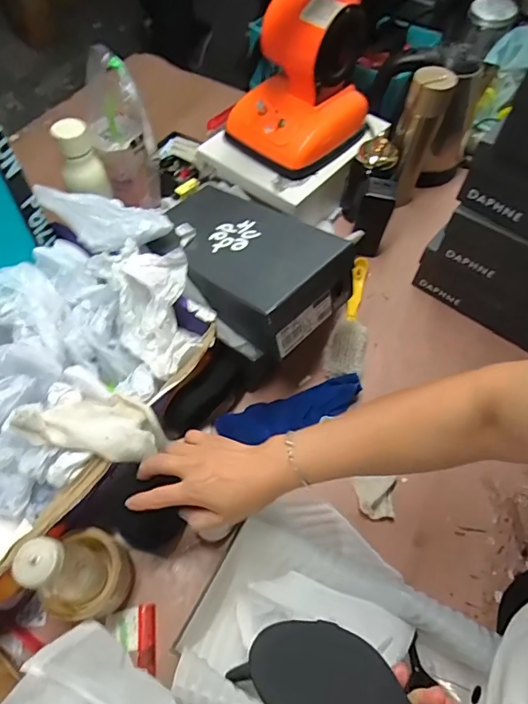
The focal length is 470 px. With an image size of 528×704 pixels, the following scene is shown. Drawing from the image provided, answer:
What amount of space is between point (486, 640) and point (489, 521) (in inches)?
7.09

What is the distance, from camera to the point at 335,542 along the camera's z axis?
572 mm

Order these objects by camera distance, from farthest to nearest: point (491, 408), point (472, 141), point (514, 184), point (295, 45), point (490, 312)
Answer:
1. point (472, 141)
2. point (490, 312)
3. point (295, 45)
4. point (514, 184)
5. point (491, 408)

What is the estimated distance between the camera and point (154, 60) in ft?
3.673

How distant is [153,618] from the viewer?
0.544 m

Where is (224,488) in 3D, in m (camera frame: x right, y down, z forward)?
(-0.039, 0.133, 0.452)

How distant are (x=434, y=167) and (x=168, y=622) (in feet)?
3.233

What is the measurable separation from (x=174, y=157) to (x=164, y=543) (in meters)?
0.682

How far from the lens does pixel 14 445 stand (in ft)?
1.620

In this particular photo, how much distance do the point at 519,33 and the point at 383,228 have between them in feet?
2.186

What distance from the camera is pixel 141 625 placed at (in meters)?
0.536

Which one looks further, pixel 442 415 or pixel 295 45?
pixel 295 45

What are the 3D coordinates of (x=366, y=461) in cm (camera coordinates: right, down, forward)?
(9.2, 9.9, 42.5)

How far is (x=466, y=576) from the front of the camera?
582 millimetres

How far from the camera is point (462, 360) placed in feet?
2.415

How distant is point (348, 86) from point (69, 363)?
661 millimetres

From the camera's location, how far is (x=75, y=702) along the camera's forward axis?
388 mm

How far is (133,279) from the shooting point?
560mm

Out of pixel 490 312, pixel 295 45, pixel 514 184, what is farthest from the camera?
pixel 490 312

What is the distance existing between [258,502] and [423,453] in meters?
0.162

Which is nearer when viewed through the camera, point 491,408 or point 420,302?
point 491,408

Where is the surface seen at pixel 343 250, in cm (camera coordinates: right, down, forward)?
(9.8, -12.6, 58.0)

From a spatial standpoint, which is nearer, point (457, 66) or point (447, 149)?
point (457, 66)
